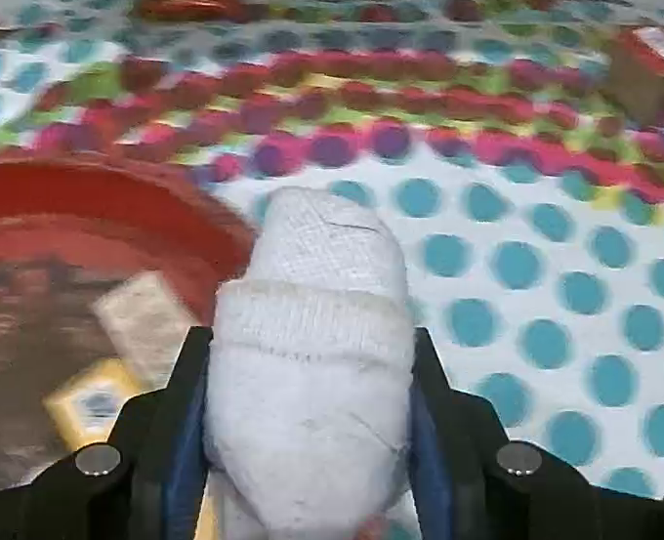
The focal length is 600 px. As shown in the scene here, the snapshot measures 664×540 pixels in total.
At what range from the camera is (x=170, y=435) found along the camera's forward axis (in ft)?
0.288

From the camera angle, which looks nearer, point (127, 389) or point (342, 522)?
point (342, 522)

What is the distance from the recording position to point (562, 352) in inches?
9.86

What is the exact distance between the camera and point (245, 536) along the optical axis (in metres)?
0.108

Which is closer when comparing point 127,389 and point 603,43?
point 127,389

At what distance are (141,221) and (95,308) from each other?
4.8 centimetres

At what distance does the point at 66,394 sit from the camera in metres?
0.189

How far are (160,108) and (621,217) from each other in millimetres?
266

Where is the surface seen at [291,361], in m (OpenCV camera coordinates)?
(-0.007, 0.016, 0.102)

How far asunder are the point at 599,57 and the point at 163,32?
300 mm

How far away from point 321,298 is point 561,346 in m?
0.179

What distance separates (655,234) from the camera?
28.2 centimetres

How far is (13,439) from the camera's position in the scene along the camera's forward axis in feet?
0.753

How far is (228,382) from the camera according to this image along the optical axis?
0.339ft

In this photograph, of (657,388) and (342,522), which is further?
(657,388)

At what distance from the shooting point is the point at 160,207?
26.6cm

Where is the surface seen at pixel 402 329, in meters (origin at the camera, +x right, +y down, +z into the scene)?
(0.013, 0.011, 0.110)

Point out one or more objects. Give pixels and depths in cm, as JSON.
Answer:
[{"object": "desk", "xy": [605, 311], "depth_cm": 26.0}, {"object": "red tray", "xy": [78, 185], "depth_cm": 27.5}, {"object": "rolled white sock", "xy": [312, 370], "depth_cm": 10.1}]
